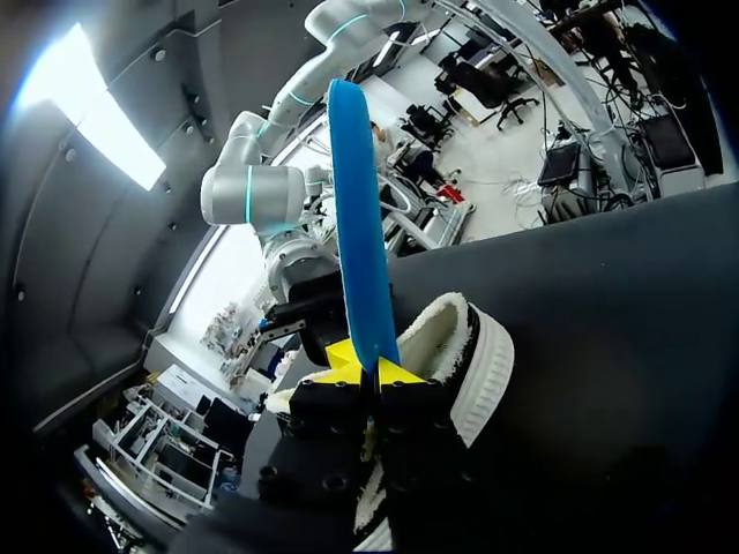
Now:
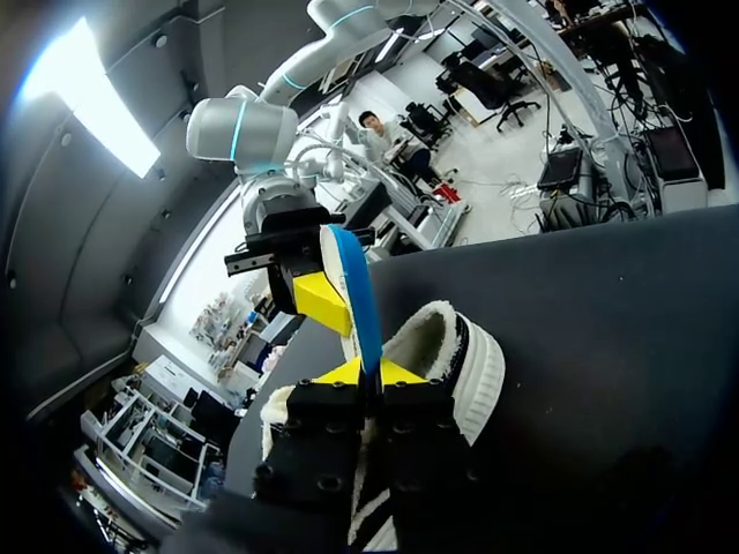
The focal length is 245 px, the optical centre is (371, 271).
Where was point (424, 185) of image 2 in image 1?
[428, 187]
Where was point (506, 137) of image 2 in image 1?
[506, 135]
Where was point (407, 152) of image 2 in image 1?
[409, 155]
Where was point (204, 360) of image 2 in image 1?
[216, 368]
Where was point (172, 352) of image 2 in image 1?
[183, 361]
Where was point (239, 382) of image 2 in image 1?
[251, 388]
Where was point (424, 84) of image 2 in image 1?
[423, 86]
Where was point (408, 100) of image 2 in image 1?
[408, 103]
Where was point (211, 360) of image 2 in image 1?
[223, 368]
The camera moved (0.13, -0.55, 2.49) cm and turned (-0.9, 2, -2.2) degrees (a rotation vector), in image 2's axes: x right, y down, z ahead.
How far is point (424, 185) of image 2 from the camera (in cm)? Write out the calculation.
Match in image 1: (428, 187)
Lens distortion: small
Without the rotation = (428, 187) rotated by (0.9, -2, 2.2) degrees = (423, 185)
Parallax in x = 423 - 424 = -1 px, too small to triangulate
Depth by eye ~ 226.3 cm
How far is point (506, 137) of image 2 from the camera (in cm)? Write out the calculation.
Match in image 1: (506, 135)
Lens distortion: too large to triangulate
Depth by eye ~ 217.8 cm
